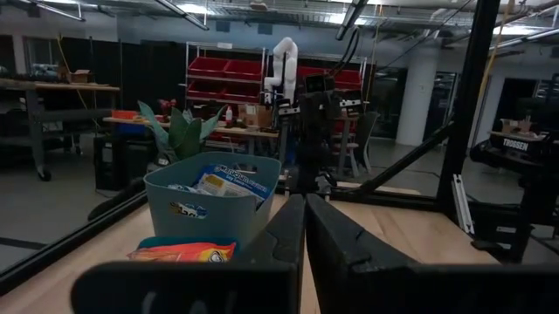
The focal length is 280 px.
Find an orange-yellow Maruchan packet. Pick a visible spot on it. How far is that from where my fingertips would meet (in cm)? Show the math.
Where the fingertips would meet: at (307, 209), depth ~ 11.0 cm
Orange-yellow Maruchan packet: at (190, 252), depth ~ 32.2 cm
Forward = object depth - fingertip depth = 32.2 - 11.0 = 21.2 cm
Right of the fingertips ~ -11.4 cm
Down from the fingertips ~ 8.7 cm
Distance = sqrt(forward**2 + right**2 + down**2) = sqrt(21.2**2 + (-11.4)**2 + 8.7**2) = 25.6 cm
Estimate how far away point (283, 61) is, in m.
2.65
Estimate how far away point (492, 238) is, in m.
0.71
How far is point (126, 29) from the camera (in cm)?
472.1
